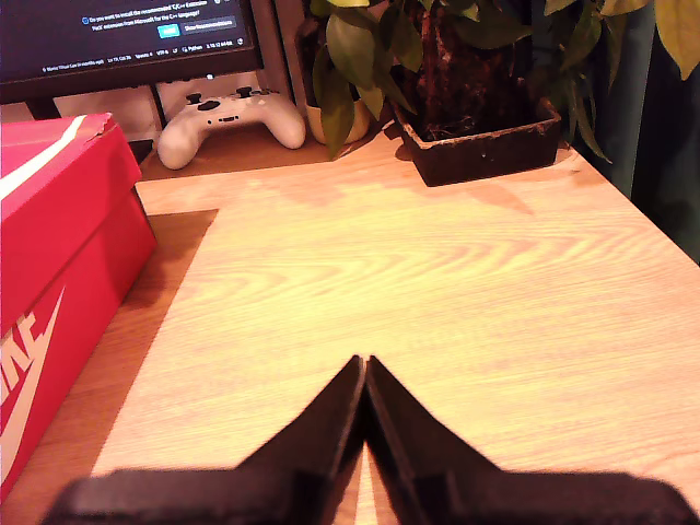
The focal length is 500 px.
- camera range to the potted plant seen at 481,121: 48.9 centimeters.
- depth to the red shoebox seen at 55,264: 28.6 centimeters.
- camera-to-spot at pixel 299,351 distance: 30.3 centimeters.
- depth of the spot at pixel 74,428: 27.8 centimeters.
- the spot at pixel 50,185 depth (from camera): 28.6 centimeters.
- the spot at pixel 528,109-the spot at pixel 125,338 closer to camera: The spot at pixel 125,338.
